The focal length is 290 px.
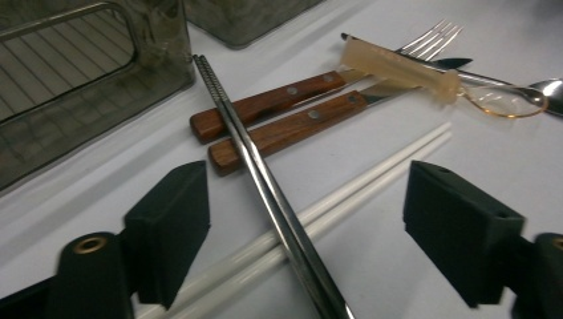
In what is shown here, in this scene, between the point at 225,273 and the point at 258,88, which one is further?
the point at 258,88

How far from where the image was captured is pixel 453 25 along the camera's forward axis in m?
0.250

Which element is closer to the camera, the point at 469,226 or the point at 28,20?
the point at 469,226

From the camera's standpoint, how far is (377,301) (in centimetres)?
11.7

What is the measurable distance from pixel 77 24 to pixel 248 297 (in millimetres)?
225

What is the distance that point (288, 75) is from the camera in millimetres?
195

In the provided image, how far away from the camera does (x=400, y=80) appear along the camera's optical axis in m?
0.186

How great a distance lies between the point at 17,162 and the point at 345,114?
0.163 meters

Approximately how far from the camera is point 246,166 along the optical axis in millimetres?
143

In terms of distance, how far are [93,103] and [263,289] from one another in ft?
0.384

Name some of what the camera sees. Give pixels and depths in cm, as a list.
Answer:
- fork (430,40): 23.4 cm

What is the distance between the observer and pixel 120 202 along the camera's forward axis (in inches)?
5.29

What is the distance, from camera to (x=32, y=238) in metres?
0.122

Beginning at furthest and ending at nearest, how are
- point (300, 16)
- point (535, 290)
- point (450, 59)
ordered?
point (300, 16), point (450, 59), point (535, 290)

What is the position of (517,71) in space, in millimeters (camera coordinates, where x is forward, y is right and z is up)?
(218, 180, 68)

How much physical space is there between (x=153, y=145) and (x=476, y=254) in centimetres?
14.7

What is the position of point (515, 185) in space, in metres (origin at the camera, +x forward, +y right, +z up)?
(0.156, 0.128, -0.014)

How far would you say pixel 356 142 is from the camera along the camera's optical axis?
165 millimetres
